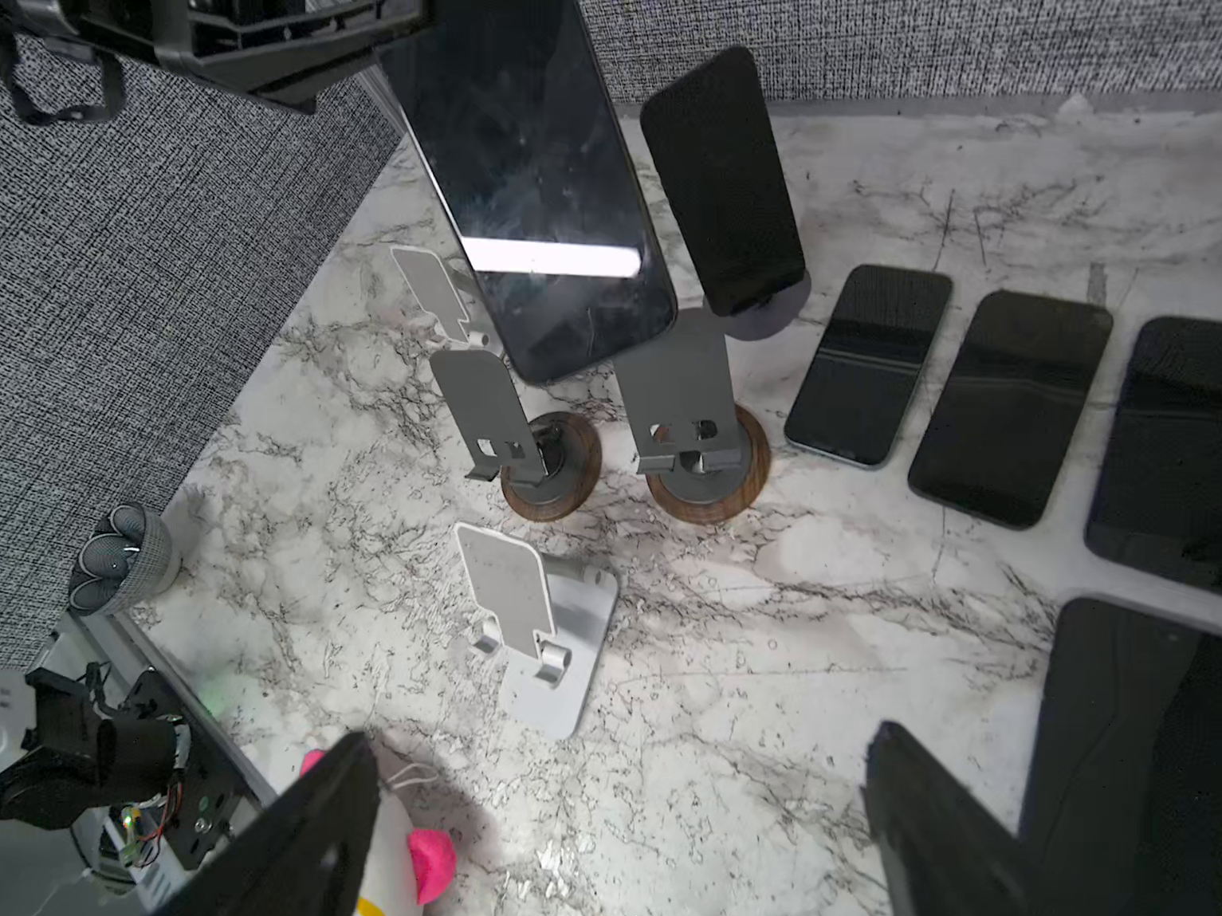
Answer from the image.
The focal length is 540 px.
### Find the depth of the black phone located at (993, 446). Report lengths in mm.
329 millimetres

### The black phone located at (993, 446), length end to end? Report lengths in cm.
14.6 centimetres

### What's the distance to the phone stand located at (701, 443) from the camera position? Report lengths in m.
0.337 metres

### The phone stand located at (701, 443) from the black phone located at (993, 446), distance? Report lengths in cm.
17.9 centimetres

